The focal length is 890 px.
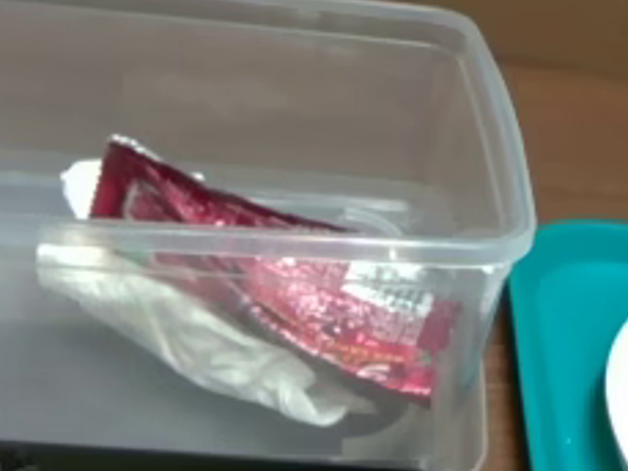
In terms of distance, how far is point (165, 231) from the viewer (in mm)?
239

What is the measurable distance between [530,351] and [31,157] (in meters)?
0.242

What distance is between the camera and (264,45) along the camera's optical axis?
0.393m

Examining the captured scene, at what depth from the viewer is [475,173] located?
310 millimetres

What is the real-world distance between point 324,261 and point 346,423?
0.225 ft

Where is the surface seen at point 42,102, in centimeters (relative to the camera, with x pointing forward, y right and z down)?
(41.7, -11.7, -5.9)

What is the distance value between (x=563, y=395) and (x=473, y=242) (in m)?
0.132

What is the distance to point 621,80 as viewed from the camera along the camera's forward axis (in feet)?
1.965

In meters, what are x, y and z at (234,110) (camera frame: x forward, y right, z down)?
(0.413, -0.034, -0.057)

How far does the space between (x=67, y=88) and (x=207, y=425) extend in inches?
7.68

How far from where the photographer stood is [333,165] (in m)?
0.427

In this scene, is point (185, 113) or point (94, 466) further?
point (185, 113)

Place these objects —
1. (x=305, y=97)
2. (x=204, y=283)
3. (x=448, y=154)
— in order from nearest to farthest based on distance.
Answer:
(x=204, y=283) < (x=448, y=154) < (x=305, y=97)

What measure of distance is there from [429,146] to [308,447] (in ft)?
0.561

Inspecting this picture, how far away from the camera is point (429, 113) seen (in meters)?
0.400

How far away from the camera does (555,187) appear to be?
0.473 m

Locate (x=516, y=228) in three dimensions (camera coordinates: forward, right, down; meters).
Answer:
(0.250, 0.058, -0.002)

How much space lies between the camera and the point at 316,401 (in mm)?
280

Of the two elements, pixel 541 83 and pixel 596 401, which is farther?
pixel 541 83

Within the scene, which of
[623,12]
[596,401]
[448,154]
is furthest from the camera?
[623,12]

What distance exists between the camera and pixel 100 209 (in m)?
0.319

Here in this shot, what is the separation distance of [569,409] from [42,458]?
187 mm

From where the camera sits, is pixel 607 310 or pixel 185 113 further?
pixel 185 113
